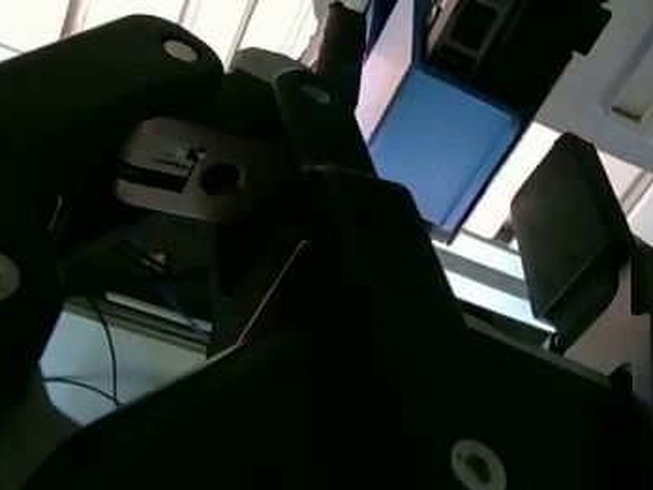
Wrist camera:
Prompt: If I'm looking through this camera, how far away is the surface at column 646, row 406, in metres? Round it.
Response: about 0.08 metres

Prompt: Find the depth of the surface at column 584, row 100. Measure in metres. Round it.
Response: about 0.28 metres

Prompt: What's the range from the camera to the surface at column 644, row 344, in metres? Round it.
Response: about 0.09 metres

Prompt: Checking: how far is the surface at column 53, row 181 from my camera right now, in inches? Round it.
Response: about 3 inches

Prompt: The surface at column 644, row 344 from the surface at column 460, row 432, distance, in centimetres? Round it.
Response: about 4 centimetres

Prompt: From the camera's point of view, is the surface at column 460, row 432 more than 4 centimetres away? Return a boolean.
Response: true

